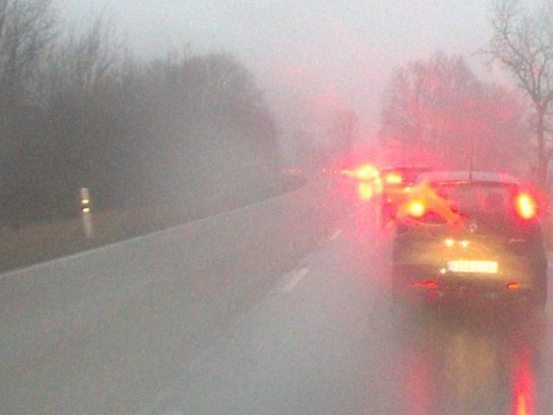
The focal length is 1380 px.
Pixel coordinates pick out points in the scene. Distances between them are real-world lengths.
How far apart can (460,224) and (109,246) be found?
12.6 meters

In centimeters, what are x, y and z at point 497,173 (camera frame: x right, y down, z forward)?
(221, -33, 1365)

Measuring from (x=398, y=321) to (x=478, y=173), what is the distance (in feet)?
5.35

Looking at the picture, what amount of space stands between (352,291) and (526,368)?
189 cm

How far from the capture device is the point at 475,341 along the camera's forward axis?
1360 cm

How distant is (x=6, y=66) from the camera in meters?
72.8

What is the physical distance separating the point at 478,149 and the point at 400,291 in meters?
1.56

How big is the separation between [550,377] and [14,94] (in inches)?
2437

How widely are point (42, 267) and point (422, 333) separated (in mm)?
8357

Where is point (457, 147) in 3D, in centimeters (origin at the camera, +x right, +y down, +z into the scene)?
(183, -57, 1378)

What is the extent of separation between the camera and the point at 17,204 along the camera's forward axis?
36.7 metres

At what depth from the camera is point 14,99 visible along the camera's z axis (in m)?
72.9

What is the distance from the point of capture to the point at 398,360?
44.8ft

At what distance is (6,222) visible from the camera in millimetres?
34631

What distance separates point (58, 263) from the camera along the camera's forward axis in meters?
21.6

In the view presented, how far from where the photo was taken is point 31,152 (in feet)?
127

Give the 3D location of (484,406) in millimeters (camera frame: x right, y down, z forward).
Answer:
(2063, 1889, 13577)

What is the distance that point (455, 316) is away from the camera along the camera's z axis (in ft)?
44.5
